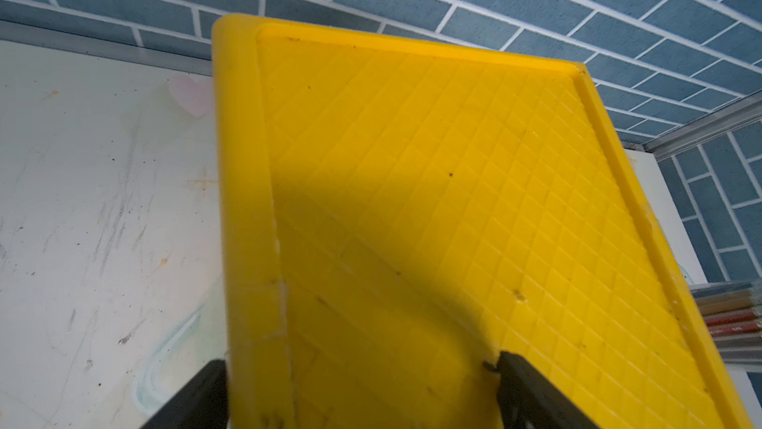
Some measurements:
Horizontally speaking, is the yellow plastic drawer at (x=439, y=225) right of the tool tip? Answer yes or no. Yes.
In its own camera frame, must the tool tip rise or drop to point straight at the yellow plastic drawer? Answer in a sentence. It has to go up to point at the yellow plastic drawer.
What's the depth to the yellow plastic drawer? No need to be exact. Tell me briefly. 11 centimetres, roughly.
